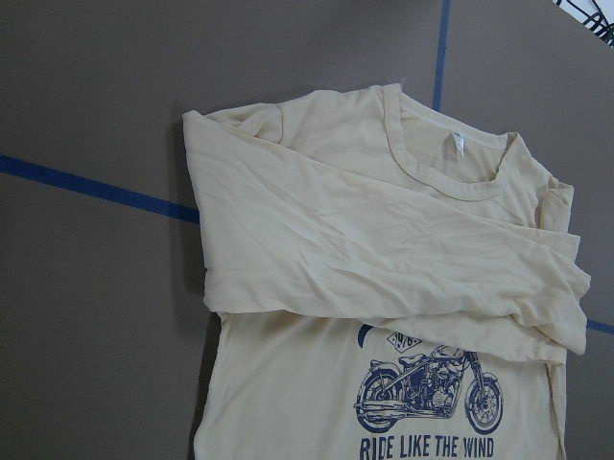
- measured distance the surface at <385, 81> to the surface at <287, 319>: 9.4 in
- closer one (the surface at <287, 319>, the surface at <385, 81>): the surface at <287, 319>
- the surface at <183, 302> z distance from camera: 11.7 in
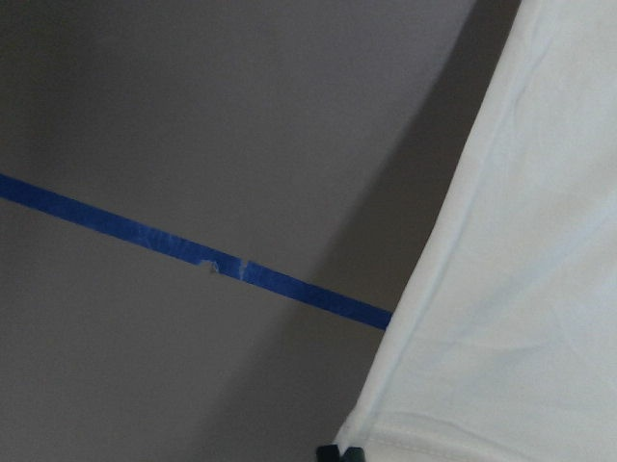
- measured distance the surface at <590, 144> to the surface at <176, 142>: 7.9 in
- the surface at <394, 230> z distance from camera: 8.8 in
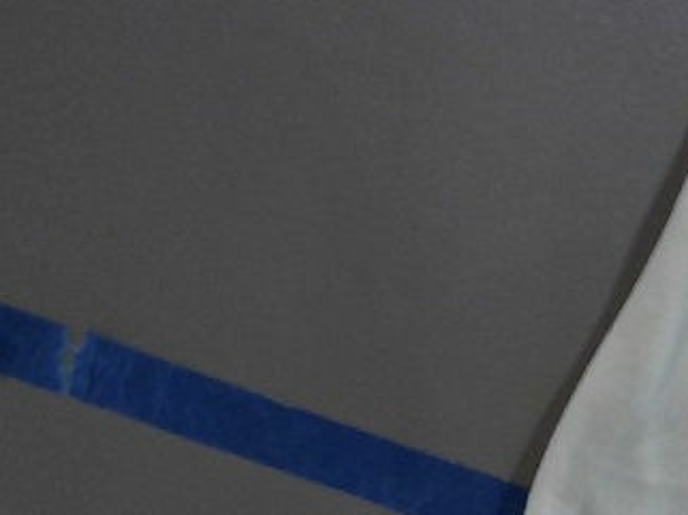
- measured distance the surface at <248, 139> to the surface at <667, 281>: 2.7 in
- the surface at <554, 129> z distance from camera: 5.9 in
